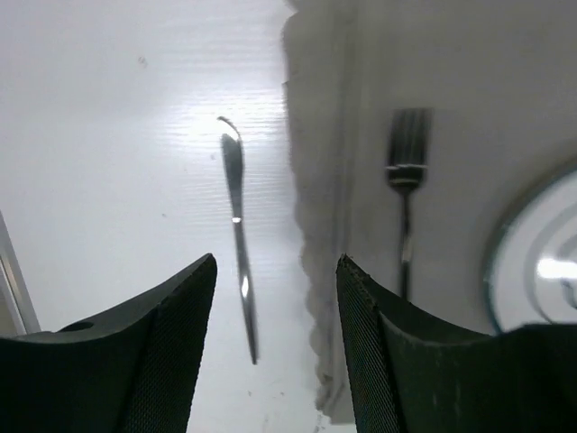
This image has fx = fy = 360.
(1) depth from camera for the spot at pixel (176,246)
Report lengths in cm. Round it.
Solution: 30 centimetres
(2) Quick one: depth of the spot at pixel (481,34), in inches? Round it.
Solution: 8 inches
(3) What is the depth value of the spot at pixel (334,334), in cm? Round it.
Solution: 28 centimetres
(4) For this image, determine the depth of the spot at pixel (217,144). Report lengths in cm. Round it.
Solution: 26 centimetres
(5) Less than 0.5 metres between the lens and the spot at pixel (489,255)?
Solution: yes
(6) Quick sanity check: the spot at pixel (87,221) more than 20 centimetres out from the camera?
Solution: yes
